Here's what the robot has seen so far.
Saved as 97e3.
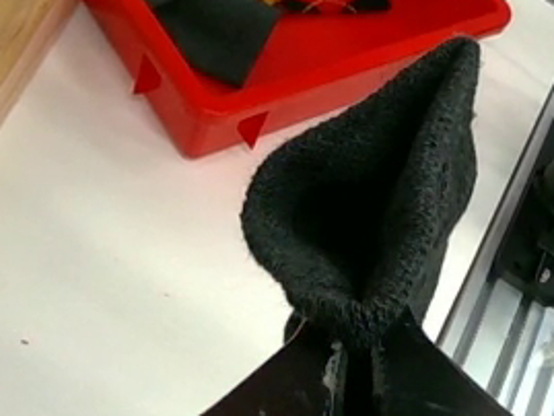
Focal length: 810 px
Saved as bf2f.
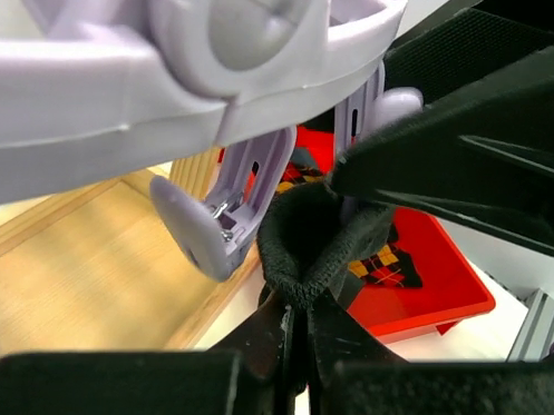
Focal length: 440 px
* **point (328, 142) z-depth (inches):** 33
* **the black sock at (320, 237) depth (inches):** 6
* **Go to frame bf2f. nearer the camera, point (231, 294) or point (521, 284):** point (231, 294)
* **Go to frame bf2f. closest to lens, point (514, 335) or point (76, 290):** point (76, 290)
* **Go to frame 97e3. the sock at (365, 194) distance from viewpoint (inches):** 6
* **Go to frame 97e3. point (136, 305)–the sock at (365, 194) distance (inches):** 14
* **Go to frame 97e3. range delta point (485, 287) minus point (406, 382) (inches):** 19
